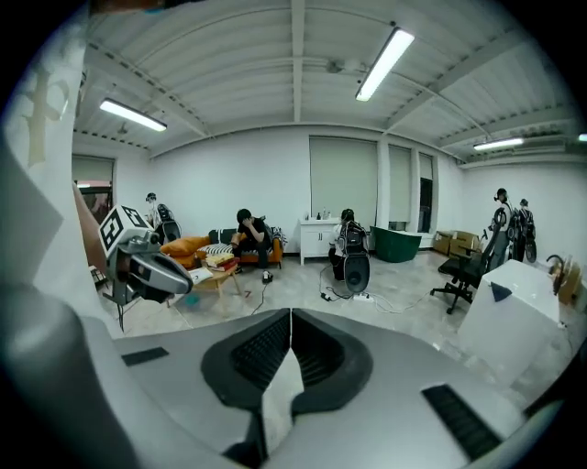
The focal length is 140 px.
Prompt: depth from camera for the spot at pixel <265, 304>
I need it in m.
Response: The estimated depth of the spot at pixel <265, 304> from the camera is 1.43 meters.

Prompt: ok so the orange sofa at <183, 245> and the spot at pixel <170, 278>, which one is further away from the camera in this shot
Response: Of the pair the orange sofa at <183, 245> and the spot at pixel <170, 278>, the one farther out is the orange sofa at <183, 245>.

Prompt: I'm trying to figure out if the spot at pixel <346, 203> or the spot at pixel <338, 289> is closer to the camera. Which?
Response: Comparing the spot at pixel <346, 203> and the spot at pixel <338, 289>, the smaller distance from the camera belongs to the spot at pixel <338, 289>.

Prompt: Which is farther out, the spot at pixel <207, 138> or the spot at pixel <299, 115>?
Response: Of the spot at pixel <207, 138> and the spot at pixel <299, 115>, the one sitting further away is the spot at pixel <207, 138>.

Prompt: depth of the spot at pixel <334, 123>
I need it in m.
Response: The estimated depth of the spot at pixel <334, 123> from the camera is 2.18 meters.

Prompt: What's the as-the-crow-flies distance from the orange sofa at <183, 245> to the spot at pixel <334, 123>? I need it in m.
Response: The straight-line distance between the orange sofa at <183, 245> and the spot at pixel <334, 123> is 3.19 meters.

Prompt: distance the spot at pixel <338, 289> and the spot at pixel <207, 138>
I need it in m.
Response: The distance of the spot at pixel <338, 289> from the spot at pixel <207, 138> is about 3.77 meters.

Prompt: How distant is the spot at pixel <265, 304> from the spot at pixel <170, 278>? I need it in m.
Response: Measured point to point, the spot at pixel <170, 278> and the spot at pixel <265, 304> are 1.42 meters apart.

